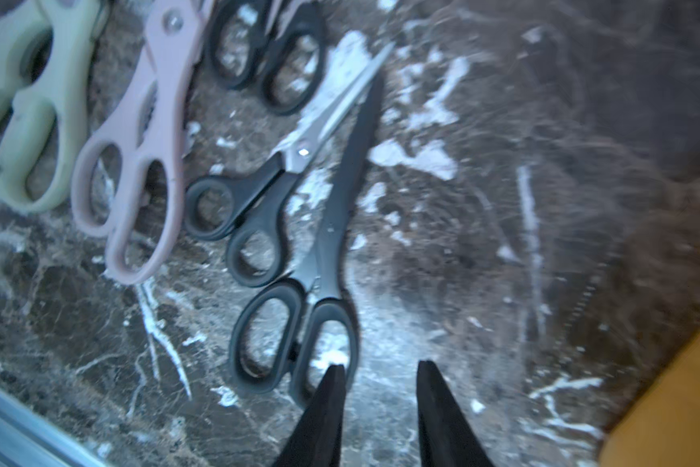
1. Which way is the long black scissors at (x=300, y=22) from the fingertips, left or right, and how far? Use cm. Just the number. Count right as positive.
-3.9
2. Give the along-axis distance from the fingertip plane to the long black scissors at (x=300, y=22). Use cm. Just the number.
9.6
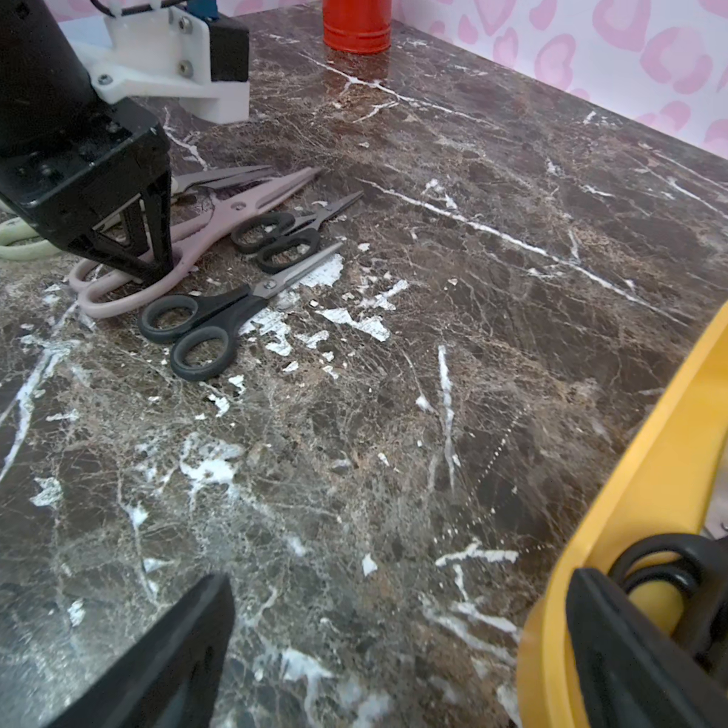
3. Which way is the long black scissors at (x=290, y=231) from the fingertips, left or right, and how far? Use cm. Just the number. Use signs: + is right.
-7.9
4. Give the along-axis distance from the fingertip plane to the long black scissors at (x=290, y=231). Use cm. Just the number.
24.9
